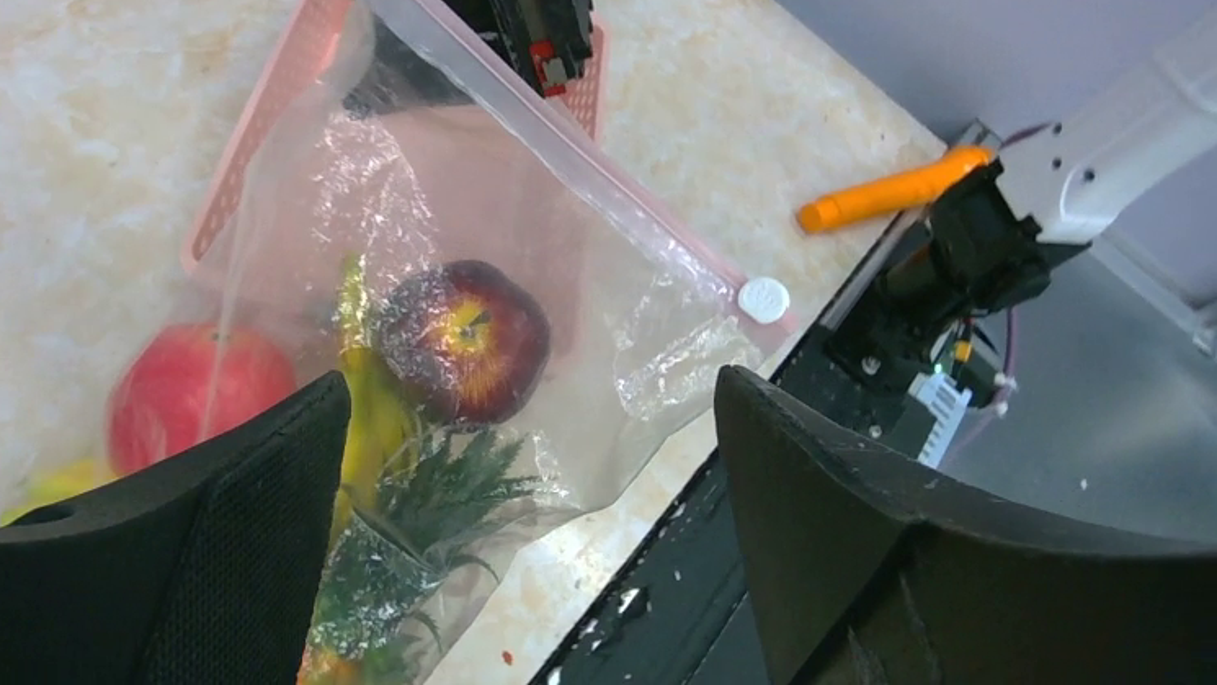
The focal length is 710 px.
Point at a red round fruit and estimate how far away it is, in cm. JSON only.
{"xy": [464, 324], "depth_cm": 22.7}
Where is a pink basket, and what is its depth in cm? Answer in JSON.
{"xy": [319, 2], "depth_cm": 48.2}
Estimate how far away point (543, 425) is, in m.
0.24
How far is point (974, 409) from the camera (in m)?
0.56
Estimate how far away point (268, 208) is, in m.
0.23
